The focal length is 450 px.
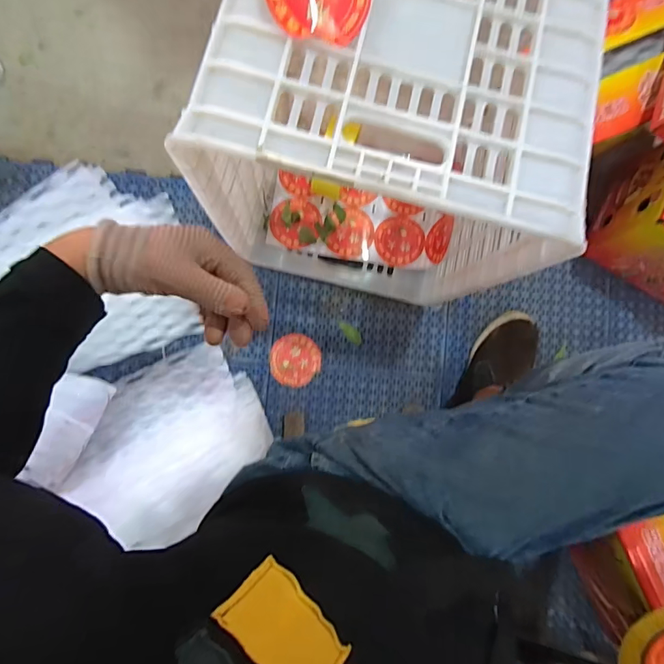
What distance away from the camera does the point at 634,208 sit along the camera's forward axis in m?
0.698

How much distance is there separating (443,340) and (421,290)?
10.2cm

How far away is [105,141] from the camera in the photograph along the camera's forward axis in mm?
803

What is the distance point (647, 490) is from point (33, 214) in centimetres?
89.0

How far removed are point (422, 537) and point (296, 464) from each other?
149 mm

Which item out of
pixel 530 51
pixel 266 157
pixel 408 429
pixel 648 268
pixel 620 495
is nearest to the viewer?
pixel 266 157

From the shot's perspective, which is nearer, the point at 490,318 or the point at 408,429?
the point at 408,429

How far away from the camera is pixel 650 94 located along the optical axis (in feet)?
2.017

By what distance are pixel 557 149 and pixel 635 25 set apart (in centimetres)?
47.2

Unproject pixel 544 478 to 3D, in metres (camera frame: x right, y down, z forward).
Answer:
(0.187, 0.126, 0.407)

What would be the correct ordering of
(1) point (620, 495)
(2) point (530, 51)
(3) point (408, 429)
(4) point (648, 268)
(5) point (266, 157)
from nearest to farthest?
(5) point (266, 157) → (2) point (530, 51) → (1) point (620, 495) → (3) point (408, 429) → (4) point (648, 268)

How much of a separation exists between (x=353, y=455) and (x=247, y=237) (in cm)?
42.5

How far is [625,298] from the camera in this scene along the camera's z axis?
838 mm

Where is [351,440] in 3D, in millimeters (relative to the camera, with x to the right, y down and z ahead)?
(21, 109, 482)

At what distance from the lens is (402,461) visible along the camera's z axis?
1.454ft

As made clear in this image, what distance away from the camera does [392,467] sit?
0.442 meters

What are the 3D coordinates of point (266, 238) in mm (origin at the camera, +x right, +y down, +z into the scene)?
(-113, -165, 781)

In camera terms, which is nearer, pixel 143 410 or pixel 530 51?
pixel 530 51

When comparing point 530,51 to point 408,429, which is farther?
point 408,429

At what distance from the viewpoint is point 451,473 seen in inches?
16.77

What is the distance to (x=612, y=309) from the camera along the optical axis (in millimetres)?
836

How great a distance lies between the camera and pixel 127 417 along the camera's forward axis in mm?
776

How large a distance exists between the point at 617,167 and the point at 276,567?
2.952ft
